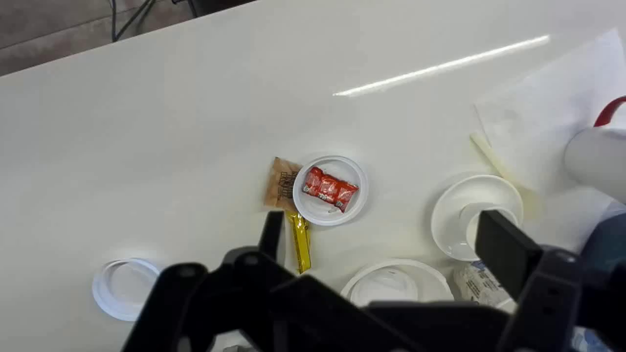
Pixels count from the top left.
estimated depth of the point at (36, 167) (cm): 43.1
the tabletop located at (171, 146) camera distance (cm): 43.0
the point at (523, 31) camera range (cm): 41.0
